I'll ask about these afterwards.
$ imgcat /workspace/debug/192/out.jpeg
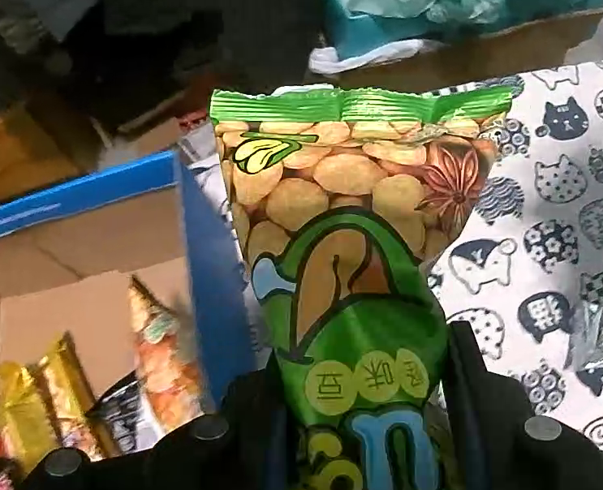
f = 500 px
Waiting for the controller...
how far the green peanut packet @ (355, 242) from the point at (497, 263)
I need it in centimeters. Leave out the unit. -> 23.5
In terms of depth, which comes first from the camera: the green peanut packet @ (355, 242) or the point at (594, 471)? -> point at (594, 471)
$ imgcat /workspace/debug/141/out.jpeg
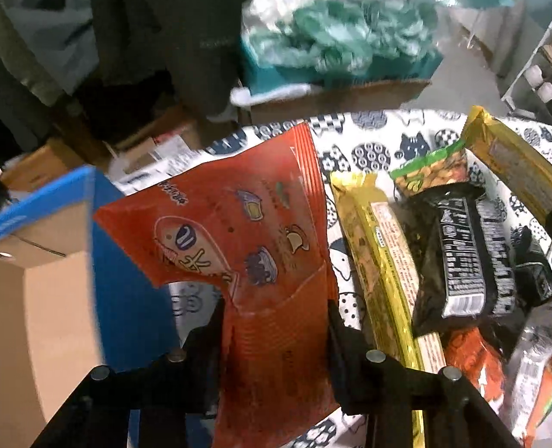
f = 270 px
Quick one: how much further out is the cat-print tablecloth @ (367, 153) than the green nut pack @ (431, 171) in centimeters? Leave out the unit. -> 3.3
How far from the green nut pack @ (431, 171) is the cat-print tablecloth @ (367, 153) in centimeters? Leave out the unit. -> 6.4
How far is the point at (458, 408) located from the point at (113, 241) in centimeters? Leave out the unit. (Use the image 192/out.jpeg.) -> 27.3
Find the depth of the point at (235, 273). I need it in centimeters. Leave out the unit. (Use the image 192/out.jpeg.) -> 32.3
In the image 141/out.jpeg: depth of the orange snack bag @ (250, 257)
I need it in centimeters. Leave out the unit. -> 8.7
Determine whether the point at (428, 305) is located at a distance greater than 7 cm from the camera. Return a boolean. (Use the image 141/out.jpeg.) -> True
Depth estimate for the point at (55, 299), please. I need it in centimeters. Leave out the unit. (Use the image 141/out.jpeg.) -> 20.4
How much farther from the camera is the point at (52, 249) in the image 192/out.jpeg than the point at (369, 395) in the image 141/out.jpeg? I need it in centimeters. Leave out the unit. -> 24.6
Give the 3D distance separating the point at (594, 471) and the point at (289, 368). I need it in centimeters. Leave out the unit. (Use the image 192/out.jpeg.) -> 5.9
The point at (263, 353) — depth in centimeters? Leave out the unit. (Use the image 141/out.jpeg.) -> 8.7
